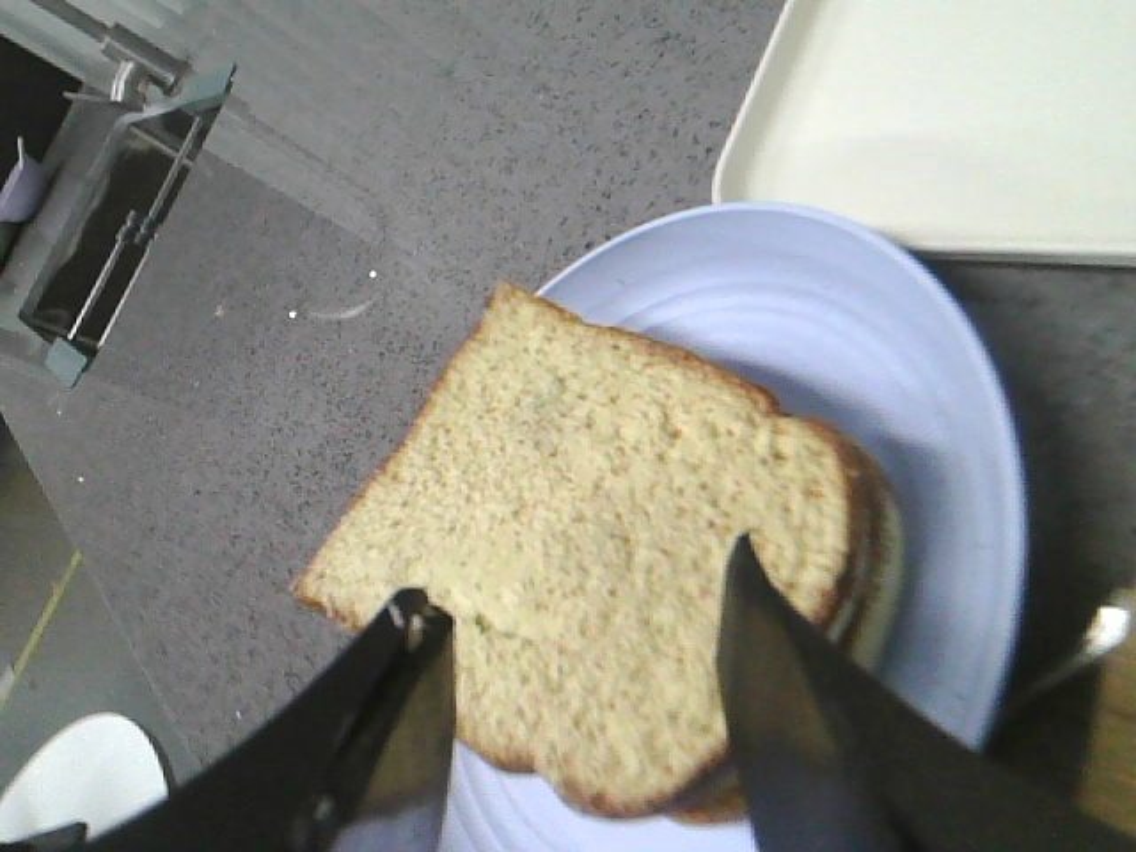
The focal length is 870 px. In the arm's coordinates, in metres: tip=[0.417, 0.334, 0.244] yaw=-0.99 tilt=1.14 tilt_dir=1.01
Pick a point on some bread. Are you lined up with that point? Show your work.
Bread: pixel (565, 496)
Going straight down, the gripper lands at: (938, 777)
Error right in the image ≈ -0.055 m
Error up in the image ≈ 0.066 m
Image right, in the arm's axes = (cos(yaw), sin(yaw)) = (cos(-0.99), sin(-0.99)) = (0.549, -0.836)
Image up, in the arm's axes = (-sin(yaw), cos(yaw)) = (0.836, 0.549)
Move = error right · image right + error up · image up = -0.055 · (0.549, -0.836) + 0.066 · (0.836, 0.549) = (0.025, 0.082) m
Goal = tip + move = (0.417, 0.334) + (0.025, 0.082) = (0.442, 0.416) m
Distance to move = √(0.025² + 0.082²) = 0.086 m
Lined up (within 0.02 m)? 0.086 ≥ 0.02, so no
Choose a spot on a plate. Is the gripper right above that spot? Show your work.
Plate: pixel (794, 297)
Going straight down, the gripper lands at: (938, 777)
Error right in the image ≈ 0.000 m
Error up in the image ≈ 0.120 m
Image right, in the arm's axes = (cos(yaw), sin(yaw)) = (cos(-0.99), sin(-0.99)) = (0.549, -0.836)
Image up, in the arm's axes = (-sin(yaw), cos(yaw)) = (0.836, 0.549)
Move = error right · image right + error up · image up = 0.000 · (0.549, -0.836) + 0.120 · (0.836, 0.549) = (0.100, 0.066) m
Goal = tip + move = (0.417, 0.334) + (0.100, 0.066) = (0.517, 0.400) m
Distance to move = √(0.100² + 0.066²) = 0.120 m
Lined up (within 0.02 m)? 0.120 ≥ 0.02, so no
